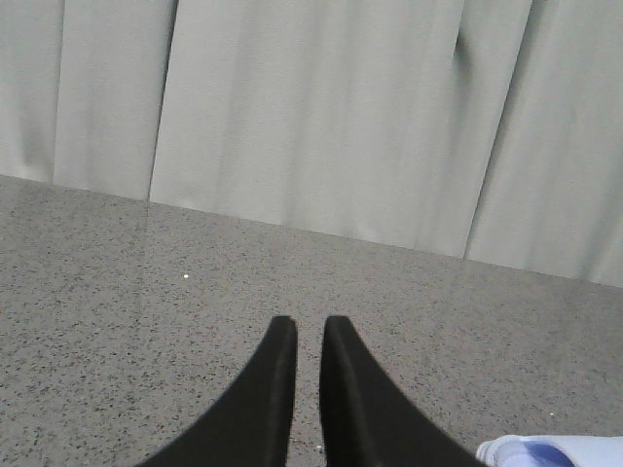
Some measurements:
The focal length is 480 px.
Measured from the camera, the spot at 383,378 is 3.3 inches away.
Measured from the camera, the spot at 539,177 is 25.3 inches away.
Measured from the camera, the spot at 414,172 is 25.0 inches away.
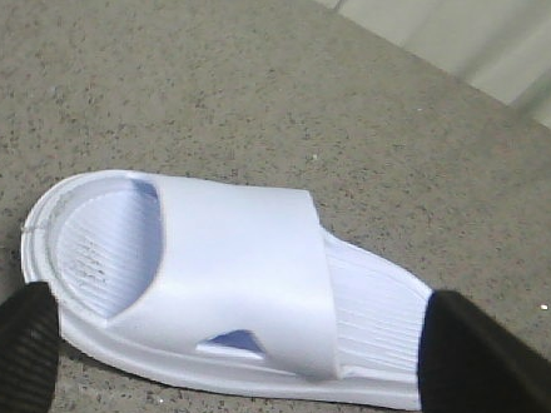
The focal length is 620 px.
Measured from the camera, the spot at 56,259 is 9.3 inches away.
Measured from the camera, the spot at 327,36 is 22.0 inches away.
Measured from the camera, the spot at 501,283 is 18.7 inches away.
